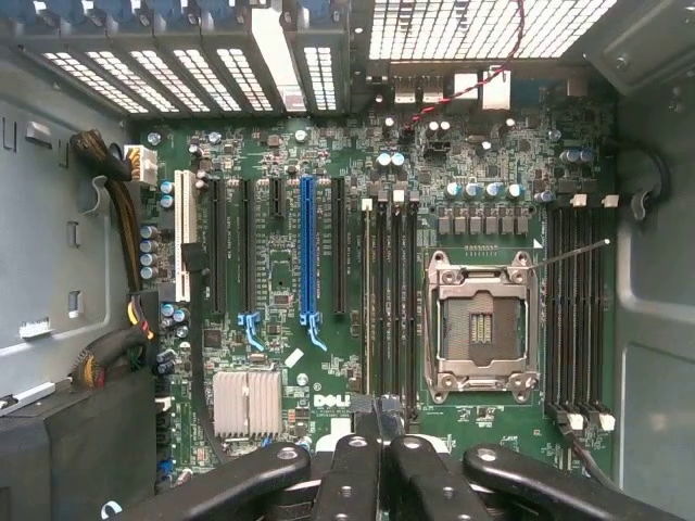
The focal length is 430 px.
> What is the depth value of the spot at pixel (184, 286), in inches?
The spot at pixel (184, 286) sits about 11.0 inches away.
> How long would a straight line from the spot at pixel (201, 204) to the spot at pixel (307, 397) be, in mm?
151 millimetres
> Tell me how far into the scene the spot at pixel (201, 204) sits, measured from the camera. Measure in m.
Somewhere near 0.291 metres.
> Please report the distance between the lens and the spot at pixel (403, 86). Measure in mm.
Estimated at 272 millimetres.
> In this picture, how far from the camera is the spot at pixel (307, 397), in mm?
Maybe 294 millimetres.
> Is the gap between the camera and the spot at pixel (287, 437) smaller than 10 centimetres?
No
